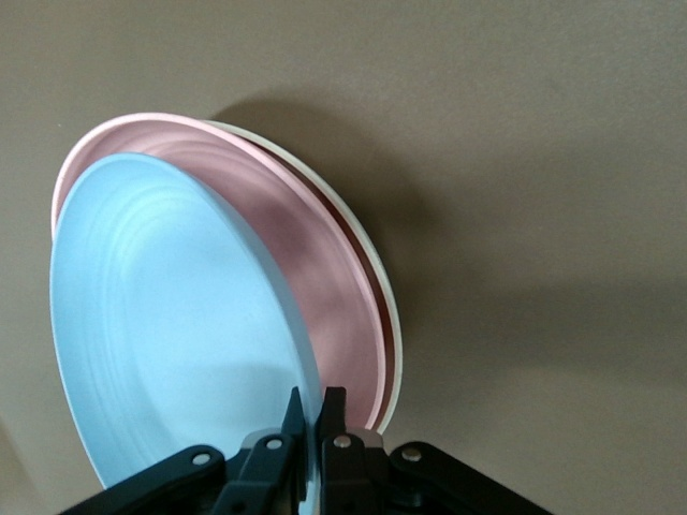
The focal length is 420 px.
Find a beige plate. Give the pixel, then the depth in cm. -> (x=378, y=311), 18.3 cm
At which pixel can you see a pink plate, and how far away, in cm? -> (x=322, y=290), 19.4 cm
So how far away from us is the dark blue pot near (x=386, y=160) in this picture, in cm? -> no dark blue pot visible
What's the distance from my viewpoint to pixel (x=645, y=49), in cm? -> 12.6 cm
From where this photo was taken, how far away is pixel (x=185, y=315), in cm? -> 21.4 cm
